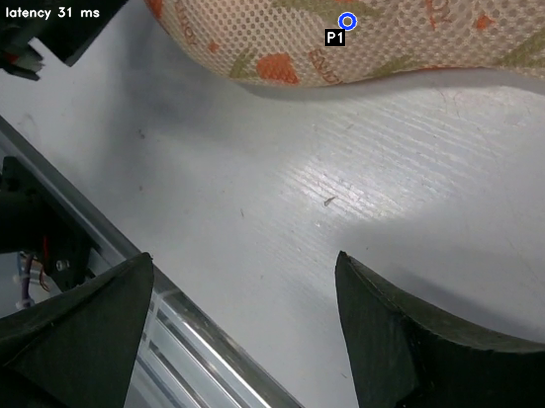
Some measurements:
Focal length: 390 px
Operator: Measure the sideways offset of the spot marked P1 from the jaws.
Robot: Right 4.0 centimeters
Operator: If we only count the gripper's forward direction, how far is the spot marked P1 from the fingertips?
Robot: 7.3 centimeters
